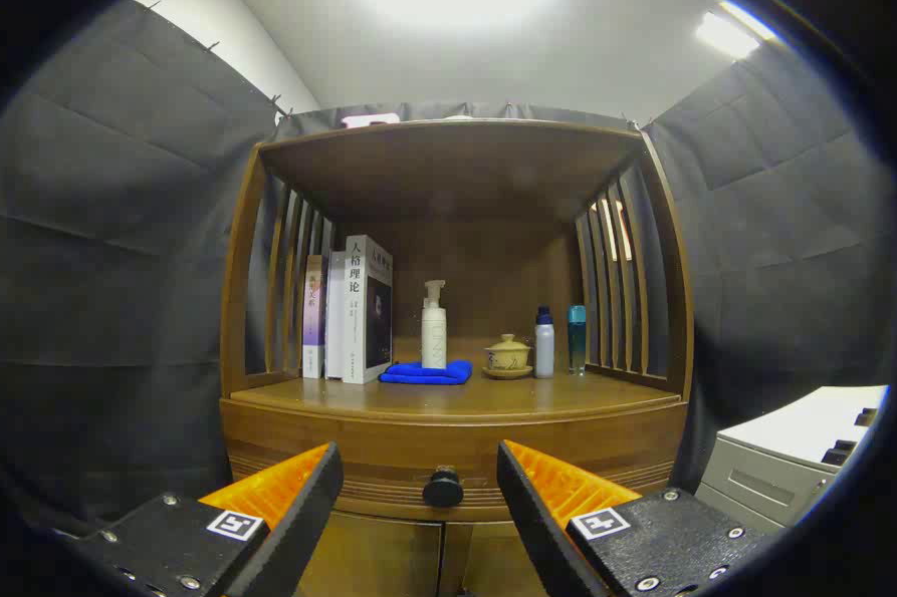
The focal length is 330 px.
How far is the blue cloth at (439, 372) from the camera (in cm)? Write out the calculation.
True size ≈ 14.0 cm
Edge pixels: (384, 372), (471, 372)
Apparent size = 471 - 384 = 87 px
Depth = focal length * true size / apparent size = 330 * 14.0 / 87 = 53.1 cm
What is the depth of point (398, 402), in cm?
37.6
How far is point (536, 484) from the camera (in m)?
0.10
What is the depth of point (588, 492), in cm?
8.5
